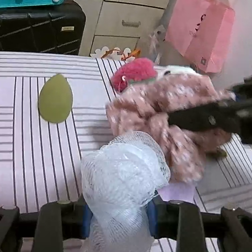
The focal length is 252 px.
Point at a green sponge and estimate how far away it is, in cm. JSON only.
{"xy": [55, 98], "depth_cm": 25.8}
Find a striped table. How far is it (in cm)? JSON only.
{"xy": [34, 160], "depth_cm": 23.6}
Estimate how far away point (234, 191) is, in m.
0.283
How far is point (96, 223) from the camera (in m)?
0.108
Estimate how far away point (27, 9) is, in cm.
71.1
